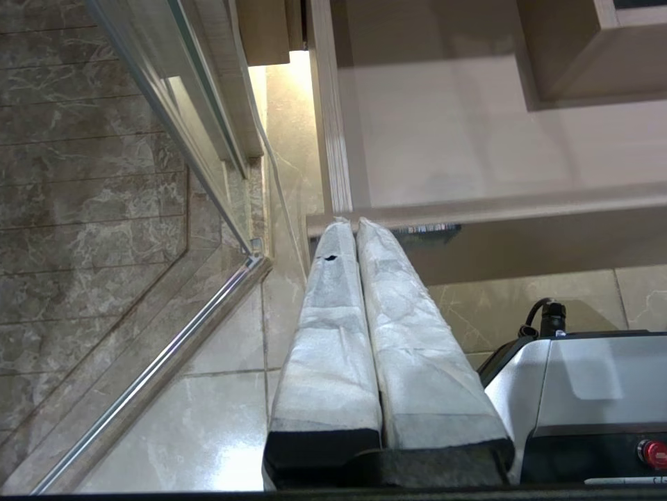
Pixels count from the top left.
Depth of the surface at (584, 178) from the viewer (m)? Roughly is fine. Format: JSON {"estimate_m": 0.49}
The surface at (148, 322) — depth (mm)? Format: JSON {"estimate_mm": 627}
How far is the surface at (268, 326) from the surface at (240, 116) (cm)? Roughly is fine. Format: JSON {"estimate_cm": 30}
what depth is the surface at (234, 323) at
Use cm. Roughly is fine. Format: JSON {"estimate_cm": 66}
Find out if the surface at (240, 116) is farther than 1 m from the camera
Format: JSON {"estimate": false}
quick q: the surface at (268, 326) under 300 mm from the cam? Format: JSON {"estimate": false}
